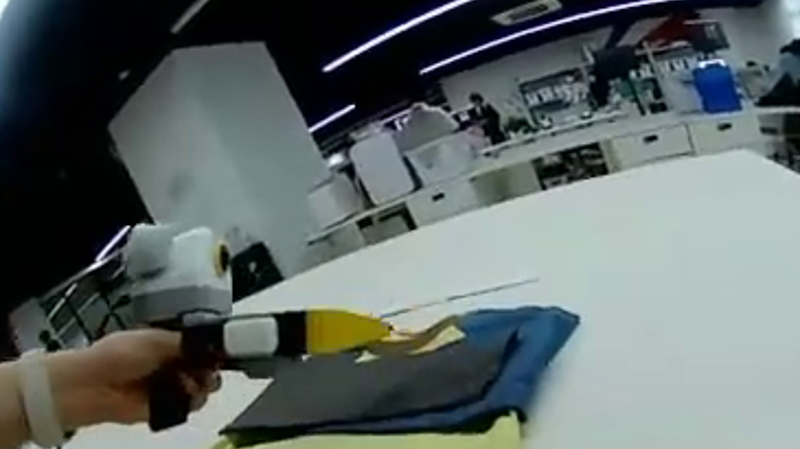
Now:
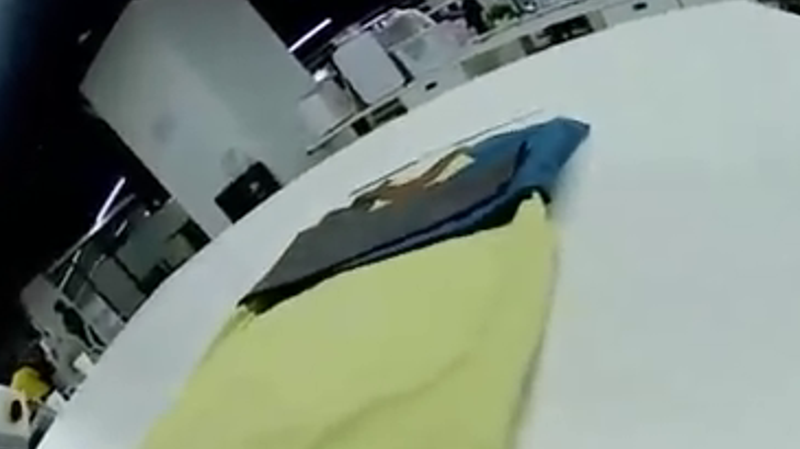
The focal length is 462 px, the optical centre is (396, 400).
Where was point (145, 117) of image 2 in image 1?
[164, 171]
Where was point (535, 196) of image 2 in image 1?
[513, 414]
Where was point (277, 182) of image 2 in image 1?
[276, 270]
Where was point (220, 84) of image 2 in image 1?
[239, 155]
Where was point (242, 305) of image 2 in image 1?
[222, 435]
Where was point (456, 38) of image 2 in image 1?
[471, 148]
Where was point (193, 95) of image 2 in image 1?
[212, 161]
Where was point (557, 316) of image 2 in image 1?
out of view
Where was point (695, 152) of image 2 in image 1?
[678, 378]
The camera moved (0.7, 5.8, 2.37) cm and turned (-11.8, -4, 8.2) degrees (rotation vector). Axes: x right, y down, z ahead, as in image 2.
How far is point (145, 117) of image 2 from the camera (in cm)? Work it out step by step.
In image 1: (164, 171)
Lens distortion: too large to triangulate
Depth by eye ~ 244.1 cm
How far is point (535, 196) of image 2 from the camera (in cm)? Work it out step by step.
In image 1: (513, 414)
Lens distortion: too large to triangulate
Depth by eye ~ 24.3 cm
